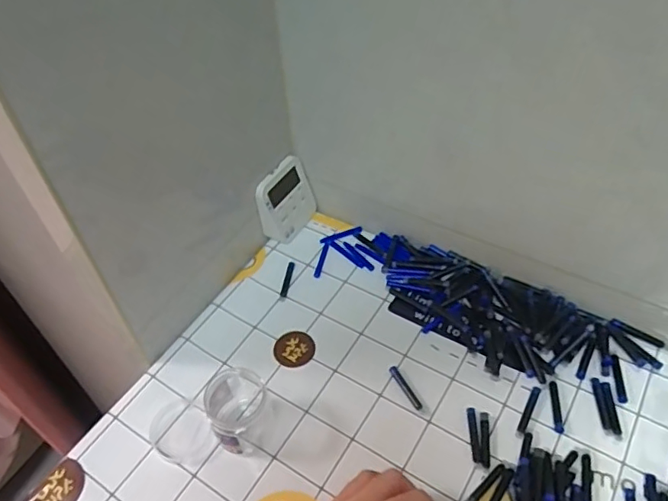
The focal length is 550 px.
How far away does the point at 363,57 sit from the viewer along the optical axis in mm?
514

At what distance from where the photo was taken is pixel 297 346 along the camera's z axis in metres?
0.544

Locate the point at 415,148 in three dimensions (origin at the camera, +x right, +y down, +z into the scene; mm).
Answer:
(82, -103, 562)

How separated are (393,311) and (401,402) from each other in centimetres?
10.1

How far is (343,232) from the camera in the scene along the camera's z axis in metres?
0.644

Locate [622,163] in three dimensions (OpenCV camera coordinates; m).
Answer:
(0.227, -0.068, 0.448)

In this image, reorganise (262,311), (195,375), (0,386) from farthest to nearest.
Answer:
(0,386) > (262,311) > (195,375)

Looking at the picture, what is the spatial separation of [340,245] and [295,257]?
53mm

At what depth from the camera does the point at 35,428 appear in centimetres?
95.7

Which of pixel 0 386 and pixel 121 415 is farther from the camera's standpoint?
pixel 0 386

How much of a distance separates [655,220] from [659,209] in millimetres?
13

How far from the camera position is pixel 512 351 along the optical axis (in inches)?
20.71

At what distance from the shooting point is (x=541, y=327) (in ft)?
1.759

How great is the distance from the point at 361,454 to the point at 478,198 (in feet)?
0.881

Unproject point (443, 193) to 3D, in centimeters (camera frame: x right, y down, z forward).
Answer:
(11.1, -5.8, 57.4)

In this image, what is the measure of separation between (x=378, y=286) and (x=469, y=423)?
0.560ft

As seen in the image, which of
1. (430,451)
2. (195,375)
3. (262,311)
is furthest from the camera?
(262,311)

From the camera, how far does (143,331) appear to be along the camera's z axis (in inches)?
19.93

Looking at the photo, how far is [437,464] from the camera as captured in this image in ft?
1.505

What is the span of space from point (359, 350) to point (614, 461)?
22.9 centimetres

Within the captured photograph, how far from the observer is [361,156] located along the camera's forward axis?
1.981 ft

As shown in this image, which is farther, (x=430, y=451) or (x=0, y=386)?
(x=0, y=386)

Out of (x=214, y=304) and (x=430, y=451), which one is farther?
(x=214, y=304)
